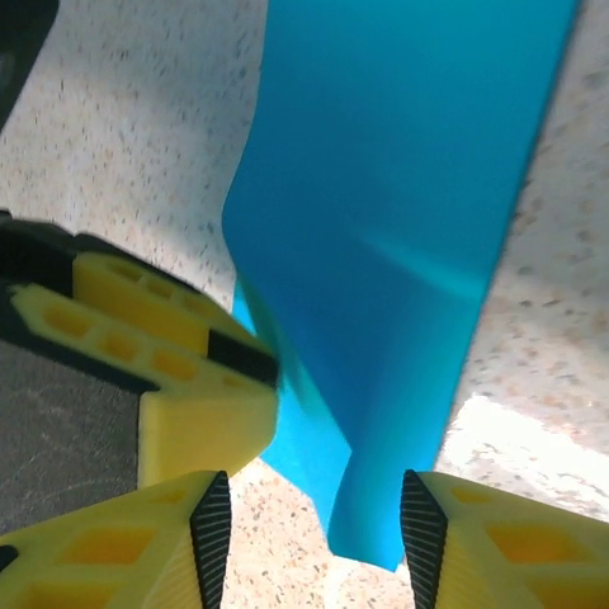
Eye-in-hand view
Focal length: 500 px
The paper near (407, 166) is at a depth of 13.6 cm.
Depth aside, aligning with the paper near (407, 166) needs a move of 2.5 cm right and 4.7 cm up.
